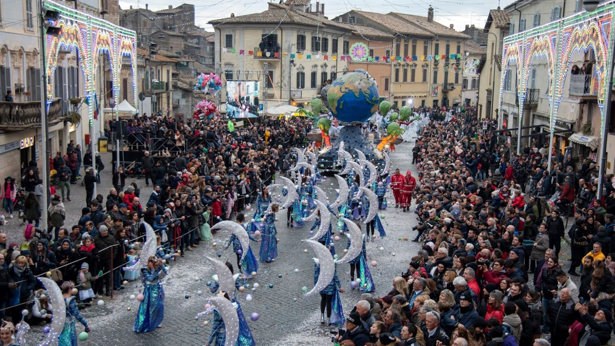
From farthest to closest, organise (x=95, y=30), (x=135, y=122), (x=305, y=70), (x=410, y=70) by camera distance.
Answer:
1. (x=410, y=70)
2. (x=305, y=70)
3. (x=135, y=122)
4. (x=95, y=30)

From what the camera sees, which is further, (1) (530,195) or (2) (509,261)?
(1) (530,195)

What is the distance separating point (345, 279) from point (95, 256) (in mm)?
4849

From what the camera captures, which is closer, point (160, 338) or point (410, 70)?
point (160, 338)

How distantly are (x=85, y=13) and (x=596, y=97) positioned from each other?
54.7 feet

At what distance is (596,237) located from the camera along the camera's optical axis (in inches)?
483

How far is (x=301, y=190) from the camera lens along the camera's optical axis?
18094mm

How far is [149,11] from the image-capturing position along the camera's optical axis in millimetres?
54531

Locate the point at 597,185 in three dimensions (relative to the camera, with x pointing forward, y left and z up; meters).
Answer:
(16.34, -7.22, -0.30)

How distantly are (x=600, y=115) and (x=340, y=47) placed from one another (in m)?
36.7

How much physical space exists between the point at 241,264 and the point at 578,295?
617 centimetres

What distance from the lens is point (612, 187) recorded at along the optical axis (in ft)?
53.9

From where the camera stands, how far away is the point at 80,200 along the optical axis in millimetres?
20469

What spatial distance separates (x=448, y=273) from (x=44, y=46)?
35.7 feet

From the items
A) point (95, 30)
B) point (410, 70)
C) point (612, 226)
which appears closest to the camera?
point (612, 226)

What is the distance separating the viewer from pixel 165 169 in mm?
21547

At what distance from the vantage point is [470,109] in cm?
5862

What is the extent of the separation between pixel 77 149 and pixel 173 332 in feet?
50.6

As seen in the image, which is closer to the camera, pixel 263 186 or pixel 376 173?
pixel 263 186

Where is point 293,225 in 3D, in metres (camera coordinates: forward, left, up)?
(18.00, 0.37, -1.45)

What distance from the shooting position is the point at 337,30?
183ft

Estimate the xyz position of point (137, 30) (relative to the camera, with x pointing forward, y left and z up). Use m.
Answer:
(51.50, 13.36, 11.20)

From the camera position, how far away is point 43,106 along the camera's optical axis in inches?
602
